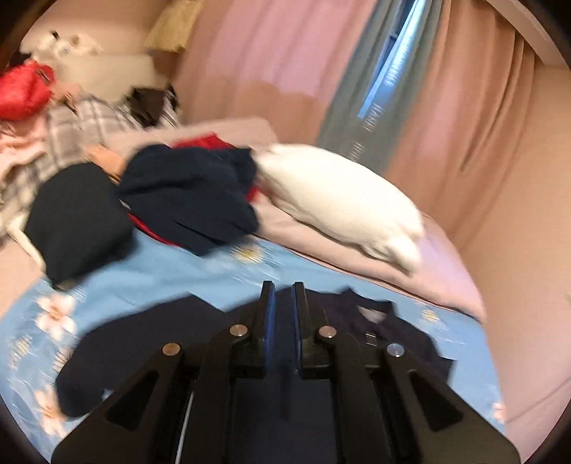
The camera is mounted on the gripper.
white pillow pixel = [339, 203]
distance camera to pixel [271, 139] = 108.6 centimeters
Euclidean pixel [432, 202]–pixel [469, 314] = 76.2 centimeters
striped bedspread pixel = No striped bedspread visible
